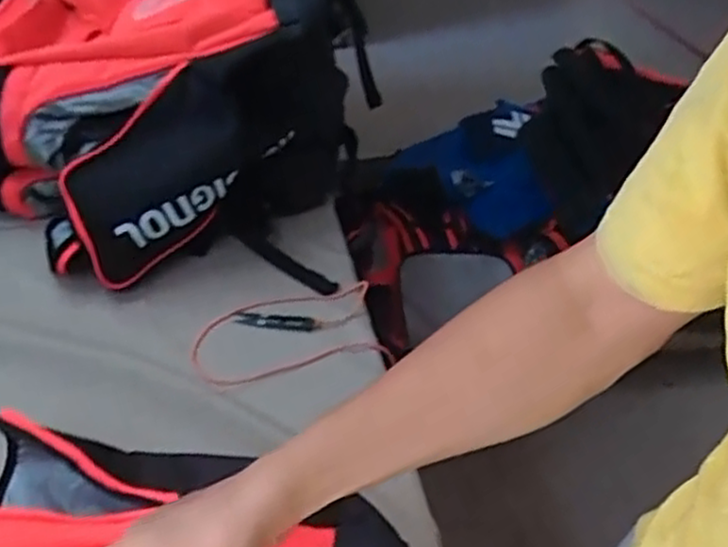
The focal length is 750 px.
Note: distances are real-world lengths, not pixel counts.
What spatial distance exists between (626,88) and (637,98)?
0.127 ft

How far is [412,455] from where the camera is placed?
0.465 m

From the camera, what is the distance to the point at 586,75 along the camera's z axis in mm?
1824

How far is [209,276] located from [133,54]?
0.304 m

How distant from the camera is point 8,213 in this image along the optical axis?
1045mm

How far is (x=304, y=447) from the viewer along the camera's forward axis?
0.454 m

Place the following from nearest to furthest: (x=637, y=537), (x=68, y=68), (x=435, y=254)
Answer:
1. (x=637, y=537)
2. (x=68, y=68)
3. (x=435, y=254)

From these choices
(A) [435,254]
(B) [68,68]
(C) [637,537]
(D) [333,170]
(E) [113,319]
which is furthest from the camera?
(A) [435,254]

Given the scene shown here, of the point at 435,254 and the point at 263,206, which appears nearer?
the point at 263,206

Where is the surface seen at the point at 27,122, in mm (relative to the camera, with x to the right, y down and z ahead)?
(-424, -191, 940)

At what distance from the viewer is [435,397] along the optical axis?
18.03 inches

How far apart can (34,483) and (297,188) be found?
22.36 inches

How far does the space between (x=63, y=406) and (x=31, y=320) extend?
0.160m

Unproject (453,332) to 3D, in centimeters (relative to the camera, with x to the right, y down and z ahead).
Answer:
(5.7, 3.8, 48.0)

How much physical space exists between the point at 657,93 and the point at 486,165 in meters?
0.450

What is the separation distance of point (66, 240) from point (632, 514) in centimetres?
116.3

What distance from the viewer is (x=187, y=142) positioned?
906 mm

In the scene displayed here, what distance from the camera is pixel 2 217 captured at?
104.7 centimetres

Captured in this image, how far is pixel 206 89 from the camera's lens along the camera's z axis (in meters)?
0.928

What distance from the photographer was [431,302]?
169.6cm

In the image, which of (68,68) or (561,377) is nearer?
(561,377)

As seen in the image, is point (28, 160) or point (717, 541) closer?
point (717, 541)

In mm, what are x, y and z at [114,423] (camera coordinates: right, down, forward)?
(-261, 157, 780)
